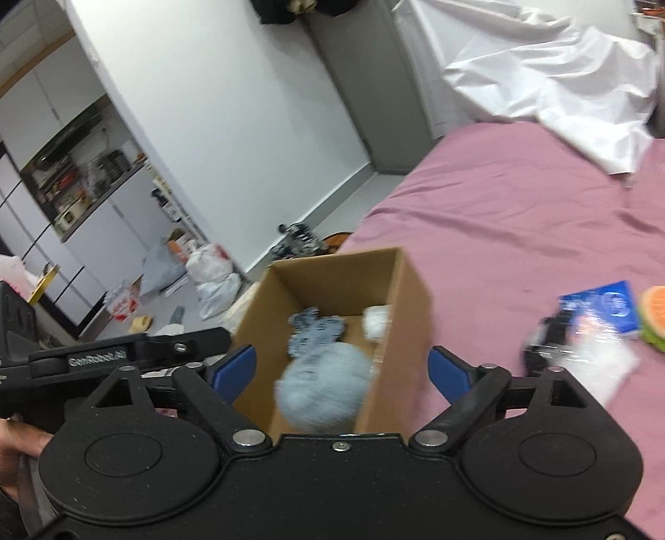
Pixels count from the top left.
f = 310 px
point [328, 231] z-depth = 1.493 m.
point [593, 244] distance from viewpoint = 0.262 m.
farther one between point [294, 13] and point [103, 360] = Point [294, 13].
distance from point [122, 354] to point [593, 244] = 0.433 m.
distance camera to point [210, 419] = 0.061 m.
